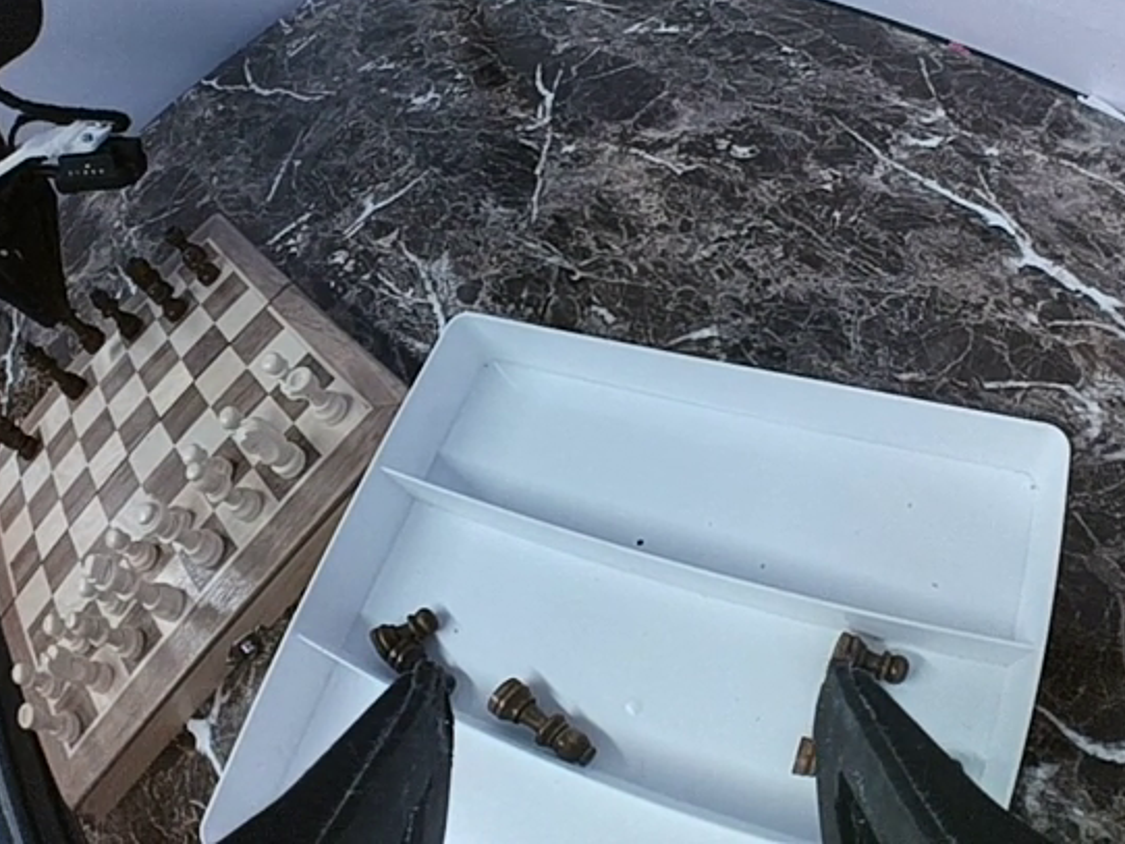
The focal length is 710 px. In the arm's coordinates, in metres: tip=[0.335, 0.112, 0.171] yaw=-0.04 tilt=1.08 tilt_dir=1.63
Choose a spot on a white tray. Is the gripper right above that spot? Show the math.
White tray: at (629, 459)
Going straight down, the gripper lands at: (722, 756)
Offset right in the image ≈ -0.033 m
Offset up in the image ≈ 0.123 m
Image right, in the arm's axes = (cos(yaw), sin(yaw)) = (cos(-0.04), sin(-0.04)) = (0.999, -0.040)
Image up, in the arm's axes = (-sin(yaw), cos(yaw)) = (0.040, 0.999)
Move = offset right × image right + offset up × image up = -0.033 × (0.999, -0.040) + 0.123 × (0.040, 0.999) = (-0.028, 0.124) m
Target = tip + move = (0.335, 0.112) + (-0.028, 0.124) = (0.307, 0.236) m
Distance to move = √((-0.028)² + 0.124²) = 0.127 m
Lined up (within 0.02 m)? 0.127 ≥ 0.02, so no
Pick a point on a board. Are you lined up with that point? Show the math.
Board: at (154, 399)
Going straight down, the gripper lands at: (722, 756)
Offset right in the image ≈ -0.318 m
Offset up in the image ≈ 0.172 m
Image right, in the arm's axes = (cos(yaw), sin(yaw)) = (cos(-0.04), sin(-0.04)) = (0.999, -0.040)
Image up, in the arm's axes = (-sin(yaw), cos(yaw)) = (0.040, 0.999)
Move = offset right × image right + offset up × image up = -0.318 × (0.999, -0.040) + 0.172 × (0.040, 0.999) = (-0.311, 0.185) m
Target = tip + move = (0.335, 0.112) + (-0.311, 0.185) = (0.024, 0.297) m
Distance to move = √((-0.311)² + 0.185²) = 0.362 m
Lined up (within 0.02 m)? 0.362 ≥ 0.02, so no
